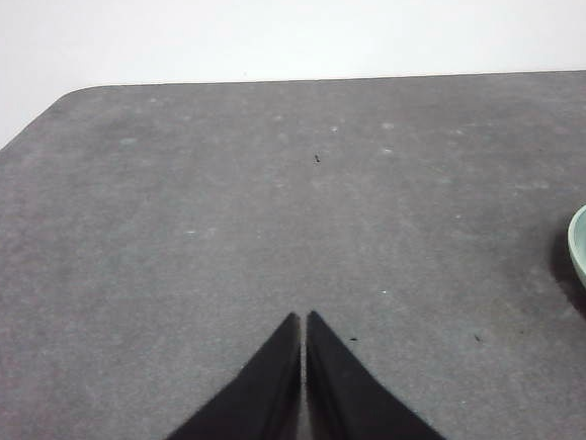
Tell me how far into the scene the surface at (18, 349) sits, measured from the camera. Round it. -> ~27 cm
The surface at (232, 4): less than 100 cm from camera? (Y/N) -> Y
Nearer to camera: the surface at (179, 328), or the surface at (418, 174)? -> the surface at (179, 328)
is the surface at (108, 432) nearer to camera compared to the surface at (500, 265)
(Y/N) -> Y
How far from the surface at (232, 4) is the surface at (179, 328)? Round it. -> ~51 cm
